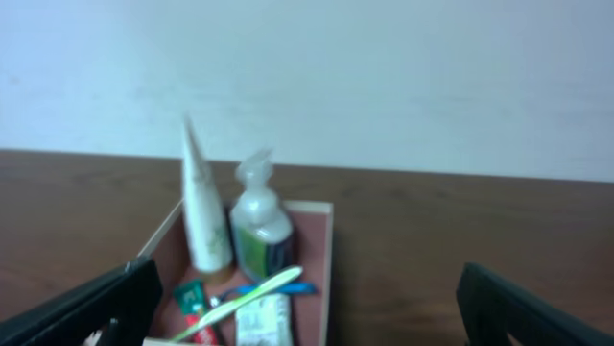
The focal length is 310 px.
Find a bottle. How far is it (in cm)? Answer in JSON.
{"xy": [261, 222], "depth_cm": 32.1}
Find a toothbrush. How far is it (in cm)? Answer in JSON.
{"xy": [282, 278], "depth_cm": 33.5}
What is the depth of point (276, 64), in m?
0.549
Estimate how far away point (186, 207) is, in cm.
32.2
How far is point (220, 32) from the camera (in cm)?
53.4
